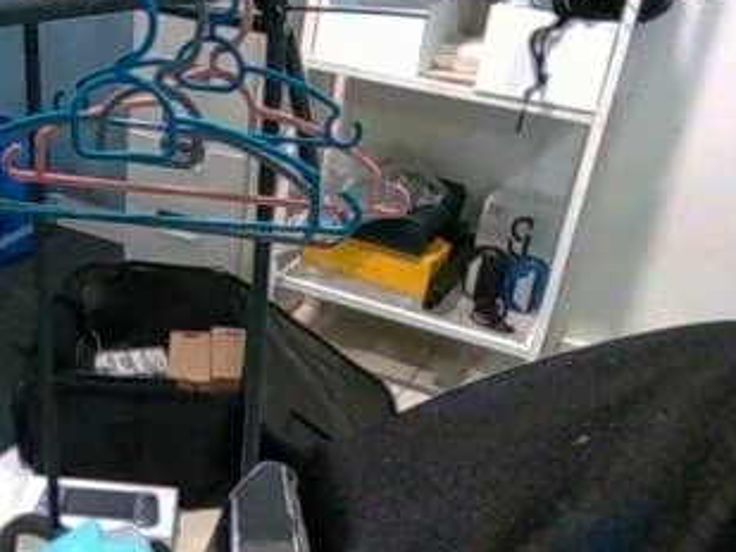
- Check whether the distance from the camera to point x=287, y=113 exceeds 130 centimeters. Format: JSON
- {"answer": false}
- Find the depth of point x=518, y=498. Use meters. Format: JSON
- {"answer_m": 0.094}
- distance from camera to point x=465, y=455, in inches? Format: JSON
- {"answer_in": 3.8}
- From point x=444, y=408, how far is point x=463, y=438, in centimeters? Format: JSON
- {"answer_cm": 0.6}
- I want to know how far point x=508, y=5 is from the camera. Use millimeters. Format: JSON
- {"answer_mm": 1748}
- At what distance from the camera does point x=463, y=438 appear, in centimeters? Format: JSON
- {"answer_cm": 9.7}
